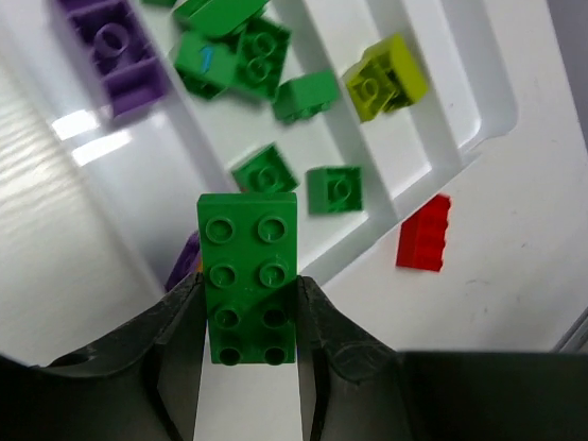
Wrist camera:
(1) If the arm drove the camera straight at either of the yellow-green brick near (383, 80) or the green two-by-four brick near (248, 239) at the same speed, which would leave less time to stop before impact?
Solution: the green two-by-four brick
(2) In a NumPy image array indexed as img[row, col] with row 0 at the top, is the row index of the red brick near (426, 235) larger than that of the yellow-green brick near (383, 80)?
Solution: yes
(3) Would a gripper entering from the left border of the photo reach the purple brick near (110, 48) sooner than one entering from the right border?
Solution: yes
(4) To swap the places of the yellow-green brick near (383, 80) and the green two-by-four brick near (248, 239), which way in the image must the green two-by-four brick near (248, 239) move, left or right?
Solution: right
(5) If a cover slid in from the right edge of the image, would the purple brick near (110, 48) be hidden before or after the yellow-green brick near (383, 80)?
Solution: after
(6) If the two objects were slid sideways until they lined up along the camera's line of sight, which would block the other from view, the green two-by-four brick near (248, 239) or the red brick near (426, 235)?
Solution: the green two-by-four brick
